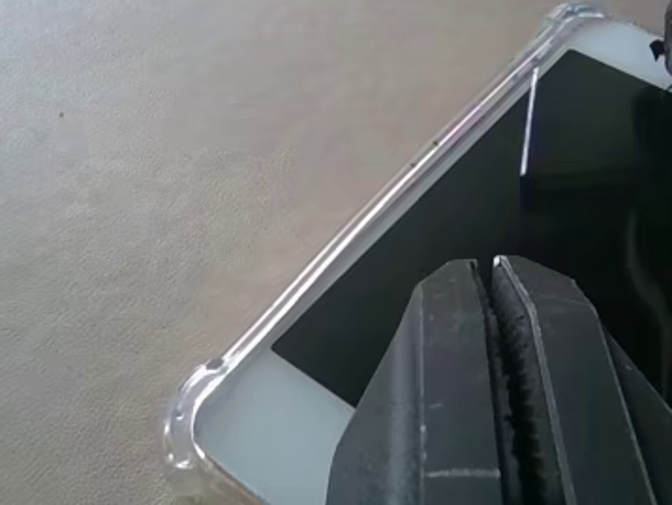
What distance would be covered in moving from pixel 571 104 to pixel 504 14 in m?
0.032

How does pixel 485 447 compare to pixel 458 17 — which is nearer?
pixel 485 447

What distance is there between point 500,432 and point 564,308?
18 millimetres

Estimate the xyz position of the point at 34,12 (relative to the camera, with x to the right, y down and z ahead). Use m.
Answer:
(-0.059, -0.047, 0.150)

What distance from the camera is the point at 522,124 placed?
136mm

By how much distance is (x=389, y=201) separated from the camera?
125 millimetres

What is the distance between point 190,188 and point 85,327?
0.096ft

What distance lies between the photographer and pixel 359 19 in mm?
155

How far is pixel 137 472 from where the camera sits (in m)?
0.100

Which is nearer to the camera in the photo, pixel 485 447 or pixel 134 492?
pixel 485 447

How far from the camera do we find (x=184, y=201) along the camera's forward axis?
125mm

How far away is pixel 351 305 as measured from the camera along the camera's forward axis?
0.368 ft

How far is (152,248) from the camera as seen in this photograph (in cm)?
12.0

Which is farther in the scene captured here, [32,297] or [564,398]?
[32,297]

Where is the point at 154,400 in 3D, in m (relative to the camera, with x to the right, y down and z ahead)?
(-0.025, 0.020, 0.105)

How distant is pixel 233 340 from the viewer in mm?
109

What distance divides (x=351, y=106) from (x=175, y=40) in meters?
0.038
